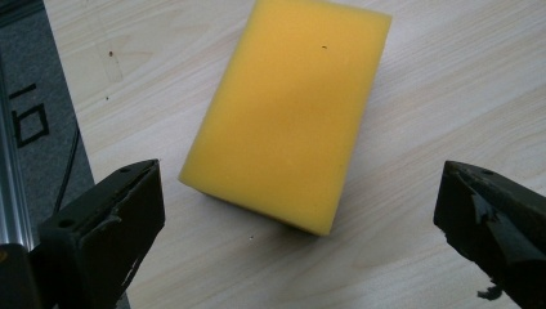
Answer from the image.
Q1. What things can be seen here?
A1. There is a yellow sponge, a light wood-grain surface, two black gripper fingers, and a dark grey area with a metallic strip at the left edge.

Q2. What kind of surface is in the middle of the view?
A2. It is a light, wood-grain surface, like a tabletop.

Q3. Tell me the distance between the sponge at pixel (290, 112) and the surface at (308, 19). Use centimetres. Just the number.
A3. 4.9

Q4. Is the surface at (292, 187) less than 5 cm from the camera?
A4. no

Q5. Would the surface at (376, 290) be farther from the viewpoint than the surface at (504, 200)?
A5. yes

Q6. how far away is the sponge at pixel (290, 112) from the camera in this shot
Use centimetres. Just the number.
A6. 12.5

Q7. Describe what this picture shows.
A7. A yellow rectangular sponge lies on a light wood-grain surface between two black gripper fingers.

